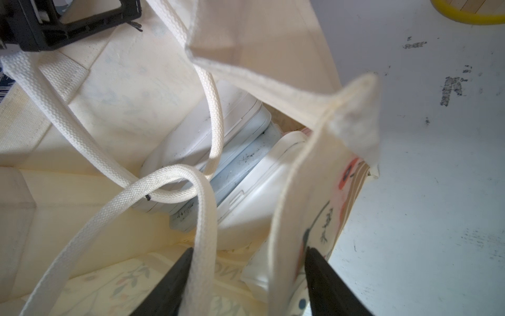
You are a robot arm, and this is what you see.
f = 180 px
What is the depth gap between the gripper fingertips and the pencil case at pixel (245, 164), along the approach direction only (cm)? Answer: 12.0cm
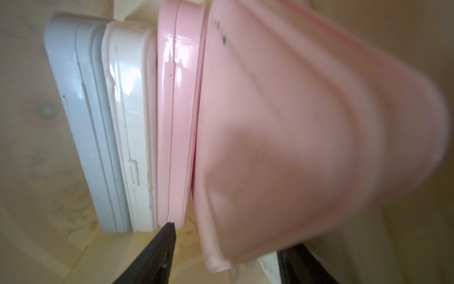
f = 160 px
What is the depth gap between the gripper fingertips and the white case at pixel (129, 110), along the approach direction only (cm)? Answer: 4.2cm
